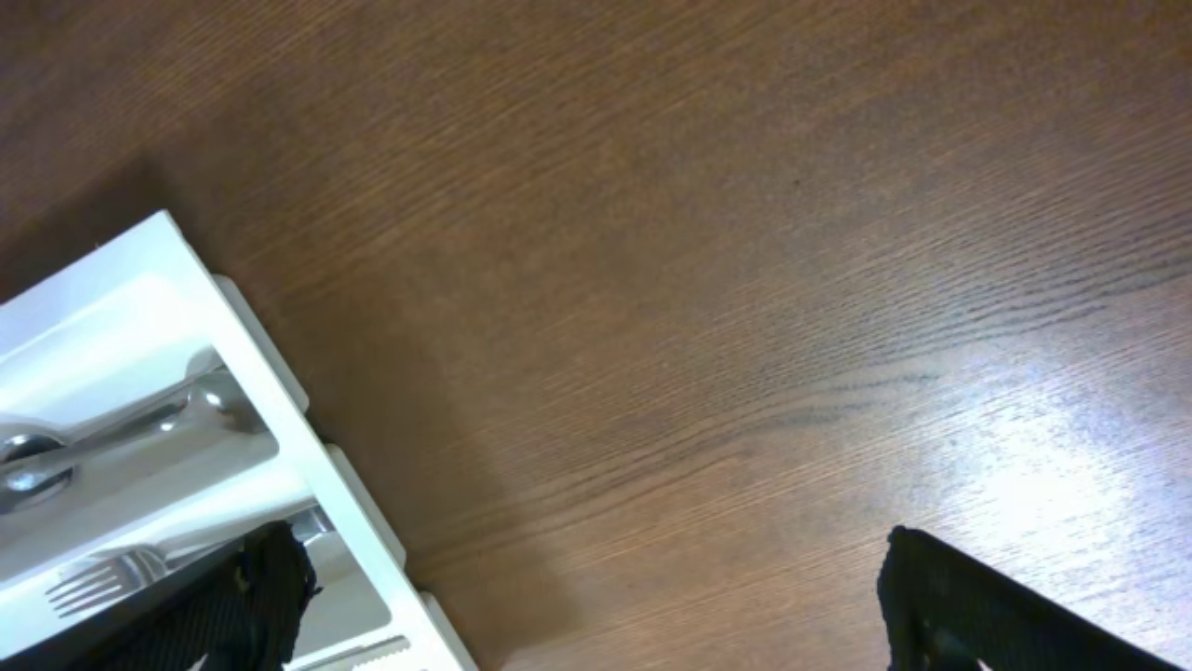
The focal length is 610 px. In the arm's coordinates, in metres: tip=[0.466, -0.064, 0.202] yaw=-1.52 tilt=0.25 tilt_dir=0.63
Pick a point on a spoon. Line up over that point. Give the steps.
Spoon: at (209, 403)
Where the gripper would land: (652, 311)
Gap right in the picture: about -0.251 m
Gap up in the picture: about -0.060 m
Picture right, in the arm's axes = (cos(yaw), sin(yaw)) = (cos(-1.52), sin(-1.52)) = (0.051, -0.999)
Picture up, in the arm's axes = (-sin(yaw), cos(yaw)) = (0.999, 0.051)
Move = gap right * picture right + gap up * picture up = -0.251 * (0.051, -0.999) + (-0.060) * (0.999, 0.051) = (-0.073, 0.248) m
Target = tip + move = (0.466, -0.064) + (-0.073, 0.248) = (0.393, 0.184) m
Length of the move = sqrt((-0.073)^2 + 0.248^2) = 0.259 m
Lined up before the move (within 0.02 m)? 0.259 >= 0.02, so no
